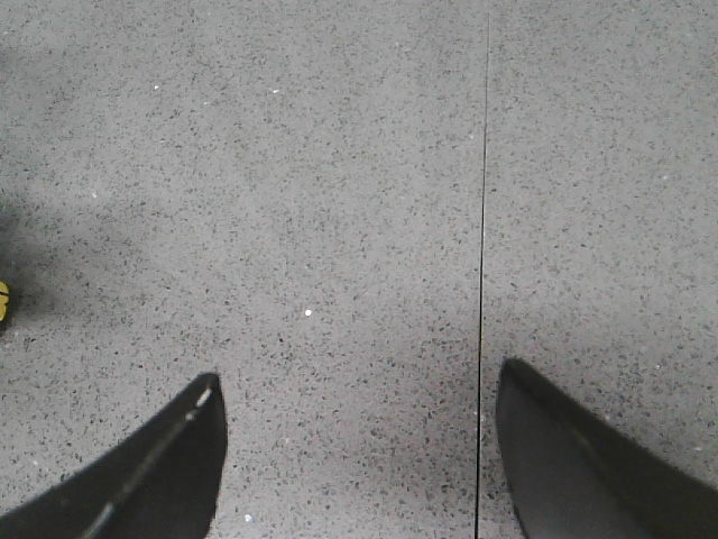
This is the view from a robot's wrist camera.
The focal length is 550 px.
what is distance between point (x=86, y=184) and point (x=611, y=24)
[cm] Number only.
39.9

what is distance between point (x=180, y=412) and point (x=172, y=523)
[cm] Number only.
1.7

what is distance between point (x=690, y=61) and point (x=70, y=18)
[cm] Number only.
48.8

